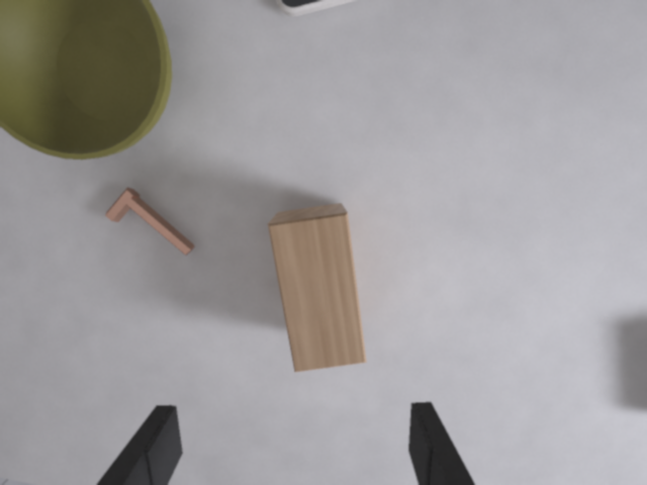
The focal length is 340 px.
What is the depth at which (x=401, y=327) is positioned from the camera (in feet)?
0.81

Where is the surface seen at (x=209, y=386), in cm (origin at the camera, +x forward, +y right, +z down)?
(25.4, -8.6, 10.9)

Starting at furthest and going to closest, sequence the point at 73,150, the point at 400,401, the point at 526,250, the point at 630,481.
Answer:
the point at 630,481 > the point at 400,401 > the point at 526,250 > the point at 73,150

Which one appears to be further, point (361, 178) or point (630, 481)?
point (630, 481)

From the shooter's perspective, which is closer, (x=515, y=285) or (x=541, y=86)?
(x=541, y=86)

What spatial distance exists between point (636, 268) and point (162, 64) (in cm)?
33.1

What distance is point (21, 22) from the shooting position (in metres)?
0.18

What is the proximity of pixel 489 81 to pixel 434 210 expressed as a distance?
86mm

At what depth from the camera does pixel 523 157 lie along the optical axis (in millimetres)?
220

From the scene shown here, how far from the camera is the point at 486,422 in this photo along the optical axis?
0.27 meters

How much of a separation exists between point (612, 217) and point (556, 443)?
18.4 cm

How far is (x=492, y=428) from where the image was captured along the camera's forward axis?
26.7cm

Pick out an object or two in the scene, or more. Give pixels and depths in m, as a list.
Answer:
- block (317, 286): 0.185 m
- bowl (82, 75): 0.201 m
- hex key (149, 216): 0.216 m

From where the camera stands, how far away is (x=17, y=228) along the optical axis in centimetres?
22.5

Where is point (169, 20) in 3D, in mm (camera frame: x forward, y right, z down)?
(199, -92, -132)

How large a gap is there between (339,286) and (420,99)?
0.13 meters

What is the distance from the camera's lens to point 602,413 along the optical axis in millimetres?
266

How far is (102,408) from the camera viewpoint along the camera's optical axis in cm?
25.7
